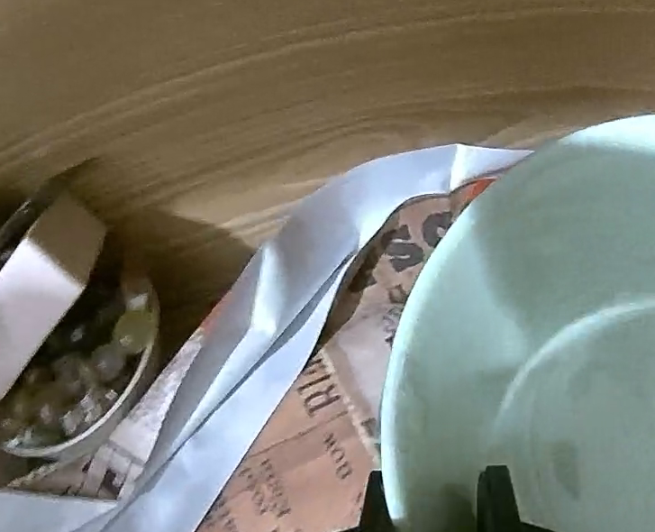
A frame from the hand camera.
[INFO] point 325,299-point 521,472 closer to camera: point 521,472
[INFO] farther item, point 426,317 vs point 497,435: point 497,435
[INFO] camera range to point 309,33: 0.232m
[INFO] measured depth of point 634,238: 0.120m
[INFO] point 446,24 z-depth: 0.243m
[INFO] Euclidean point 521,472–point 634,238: 0.064m
